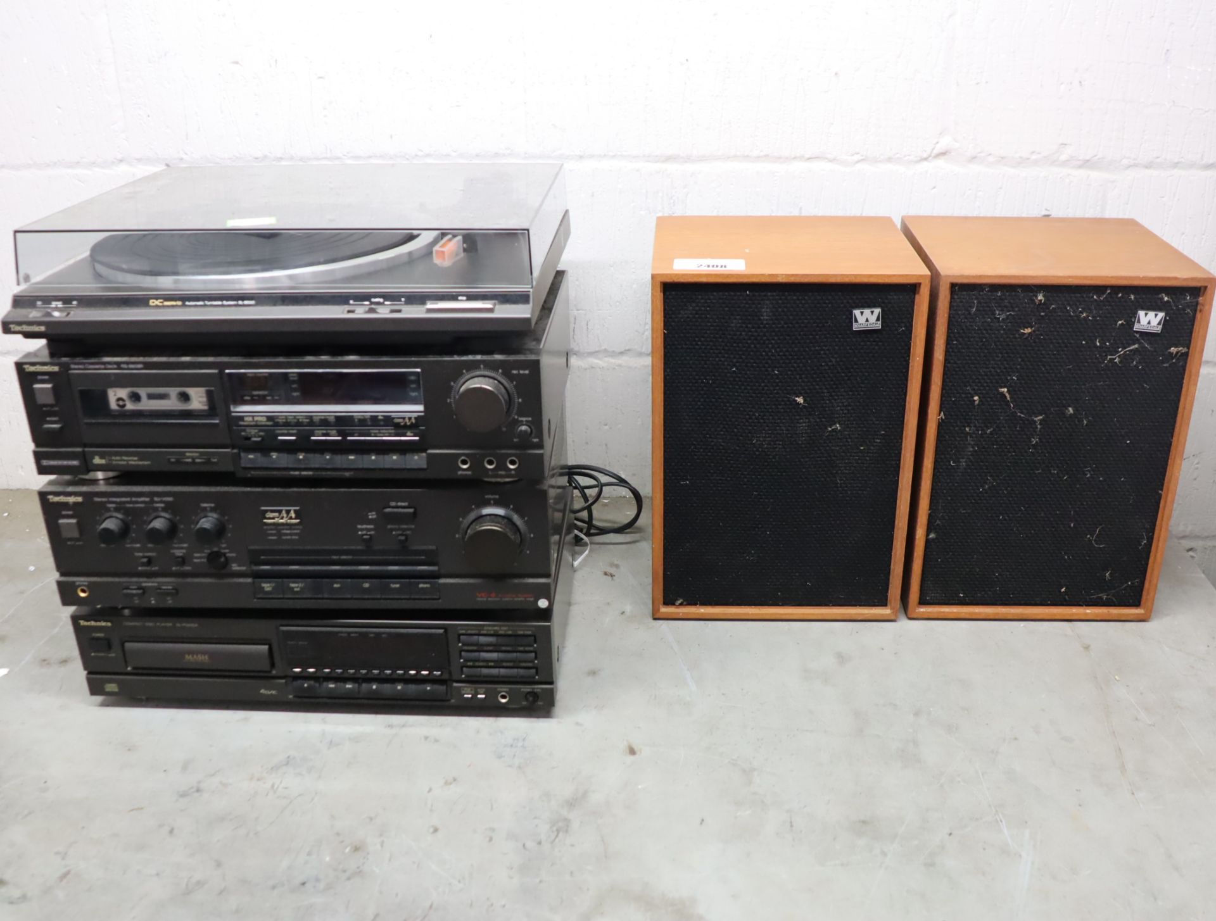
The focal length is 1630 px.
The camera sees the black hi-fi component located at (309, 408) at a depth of 1.37 metres.
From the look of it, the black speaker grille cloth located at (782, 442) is 1.54 metres from the camera.
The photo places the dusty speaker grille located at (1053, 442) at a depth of 1.53 metres.
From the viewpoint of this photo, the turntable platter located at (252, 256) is 1.38 metres away.
